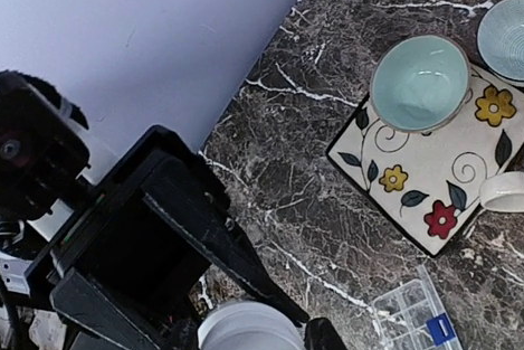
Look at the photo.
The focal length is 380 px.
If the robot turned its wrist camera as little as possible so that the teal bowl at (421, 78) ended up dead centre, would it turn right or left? right
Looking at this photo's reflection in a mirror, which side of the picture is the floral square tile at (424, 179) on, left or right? left
